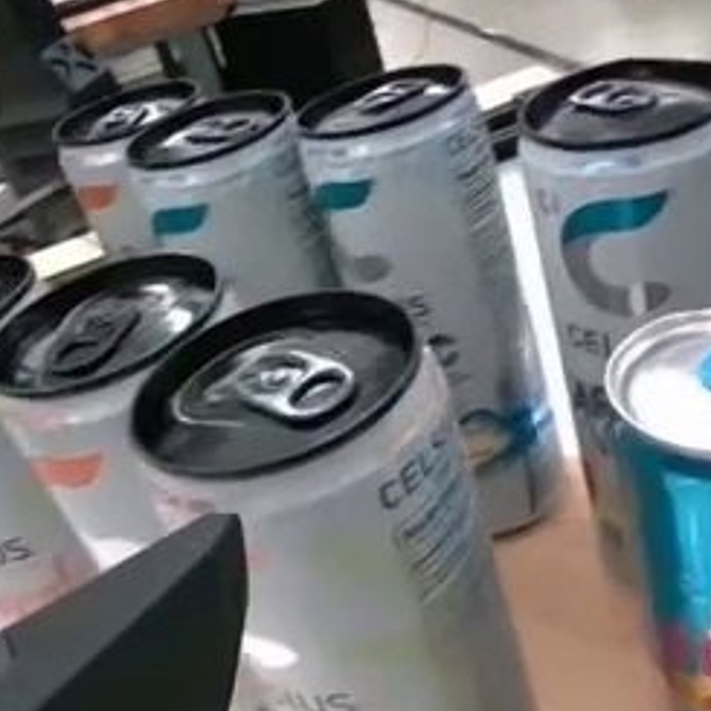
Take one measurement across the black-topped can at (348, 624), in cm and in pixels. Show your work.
True size ≈ 4.6 cm
Opposite edges: (257, 660), (495, 566)
Size in pixels = √((495 - 257)² + (660 - 566)²) = 256 px
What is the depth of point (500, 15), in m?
3.855
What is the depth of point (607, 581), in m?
0.316
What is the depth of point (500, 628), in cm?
18.3
